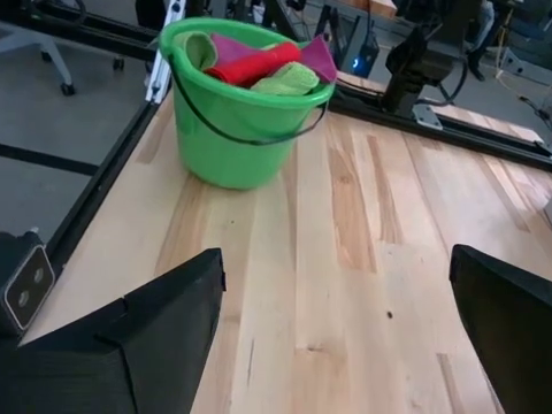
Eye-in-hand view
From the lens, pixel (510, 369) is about 3 inches away.
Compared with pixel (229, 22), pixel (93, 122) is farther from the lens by 55 inches.
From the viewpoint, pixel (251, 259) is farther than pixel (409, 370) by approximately 2 inches.
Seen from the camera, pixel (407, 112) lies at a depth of 24 inches.
